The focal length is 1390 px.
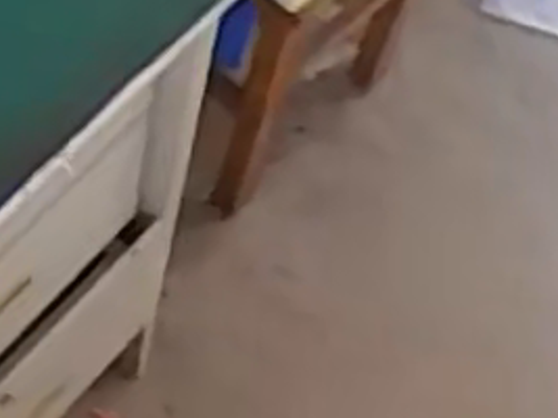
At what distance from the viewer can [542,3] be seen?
1816 millimetres

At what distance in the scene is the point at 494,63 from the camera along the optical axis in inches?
70.12

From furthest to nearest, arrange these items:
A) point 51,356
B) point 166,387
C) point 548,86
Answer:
point 548,86 > point 166,387 > point 51,356

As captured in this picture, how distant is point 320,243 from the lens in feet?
5.381

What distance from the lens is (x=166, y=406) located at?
1468 millimetres

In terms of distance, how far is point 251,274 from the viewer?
1.589 meters

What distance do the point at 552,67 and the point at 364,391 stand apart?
49.1 centimetres

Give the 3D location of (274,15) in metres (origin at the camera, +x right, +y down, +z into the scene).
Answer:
(-0.004, -0.175, 1.259)

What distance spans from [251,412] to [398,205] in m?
0.340

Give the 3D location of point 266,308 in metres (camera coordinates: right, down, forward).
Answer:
(-0.015, 0.111, 1.571)

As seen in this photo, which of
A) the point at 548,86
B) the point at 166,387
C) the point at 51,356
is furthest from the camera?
the point at 548,86

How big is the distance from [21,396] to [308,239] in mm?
585

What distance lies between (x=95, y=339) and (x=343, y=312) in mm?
484

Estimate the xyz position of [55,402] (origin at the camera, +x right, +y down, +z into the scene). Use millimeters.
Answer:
(-187, 162, 1163)

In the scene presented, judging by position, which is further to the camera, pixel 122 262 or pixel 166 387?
pixel 166 387

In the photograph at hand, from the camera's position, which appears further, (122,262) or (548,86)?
(548,86)

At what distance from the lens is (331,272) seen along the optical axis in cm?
162.3

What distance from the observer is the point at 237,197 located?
157.0cm

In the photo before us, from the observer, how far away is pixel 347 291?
161.7 centimetres

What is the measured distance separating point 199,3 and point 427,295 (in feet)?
2.686

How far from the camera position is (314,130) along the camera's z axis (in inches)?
66.22

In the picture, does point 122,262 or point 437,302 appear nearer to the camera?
point 122,262

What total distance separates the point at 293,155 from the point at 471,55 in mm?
282
